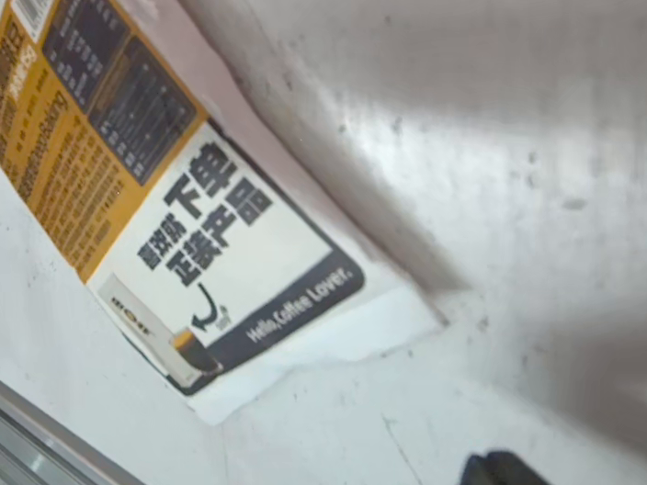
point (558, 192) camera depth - 4 inches.
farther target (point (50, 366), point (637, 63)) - Point (50, 366).
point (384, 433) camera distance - 6 inches.
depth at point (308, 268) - 5 inches.
